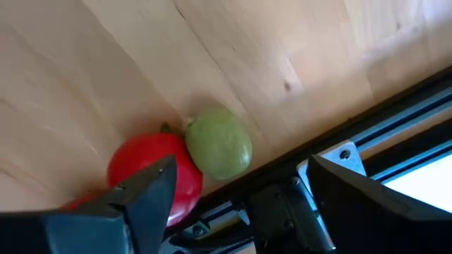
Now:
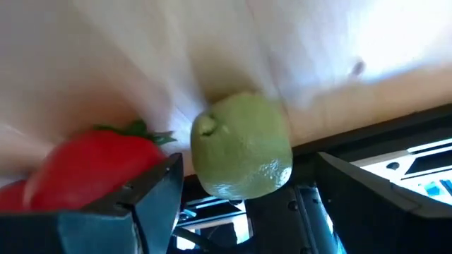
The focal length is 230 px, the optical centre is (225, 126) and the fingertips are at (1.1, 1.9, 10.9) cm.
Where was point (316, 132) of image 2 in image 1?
[287, 141]
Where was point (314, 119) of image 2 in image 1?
[280, 130]
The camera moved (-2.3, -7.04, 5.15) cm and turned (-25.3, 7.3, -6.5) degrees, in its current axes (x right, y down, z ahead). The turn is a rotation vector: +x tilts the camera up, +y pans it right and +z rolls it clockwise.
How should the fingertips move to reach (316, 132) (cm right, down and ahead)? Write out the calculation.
Same point in image 1: (287, 141)
Lens distortion: small
Without the rotation = (287, 141) rotated by (25.3, -7.3, 6.5) degrees = (263, 42)
Shift in y = 42 − 132 = -90 px
Pixels from centre = 42 − 126 = -84 px
Depth = (focal length × move down − pixels from centre × move ahead) ÷ shift = (230 × (-7.04) − (-84) × 5.15) ÷ (-90) = (-1619.2 − (-432.6)) ÷ (-90) = -1186.6 ÷ (-90) = 13.2 cm
Right of the camera = (x − centre x) × depth ÷ focal length = (316 − 225) × 13.2 ÷ 230 = 5.2 cm
Down from the camera = (y − centre y) × depth ÷ focal length = (132 − 126) × 13.2 ÷ 230 = 0.3 cm
Offset = (right, down, depth) − fingertips = (5.2, 0.3, 13.2) − (1.1, 1.9, 10.9) = (4.1, -1.6, 2.3) cm
Between the fingers? no
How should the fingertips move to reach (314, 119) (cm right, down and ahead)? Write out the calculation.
Same point in image 1: (280, 130)
Lens distortion: small
Without the rotation = (280, 130) rotated by (25.3, -7.3, 6.5) degrees = (258, 29)
Shift in y = 29 − 119 = -90 px
Pixels from centre = 29 − 126 = -97 px
Depth = (focal length × move down − pixels from centre × move ahead) ÷ shift = (230 × (-7.04) − (-97) × 5.15) ÷ (-90) = (-1619.2 − (-499.55)) ÷ (-90) = -1119.65 ÷ (-90) = 12.4 cm
Right of the camera = (x − centre x) × depth ÷ focal length = (314 − 225) × 12.4 ÷ 230 = 4.8 cm
Down from the camera = (y − centre y) × depth ÷ focal length = (119 − 126) × 12.4 ÷ 230 = -0.4 cm
Offset = (right, down, depth) − fingertips = (4.8, -0.4, 12.4) − (1.1, 1.9, 10.9) = (3.7, -2.3, 1.5) cm
Between the fingers? no
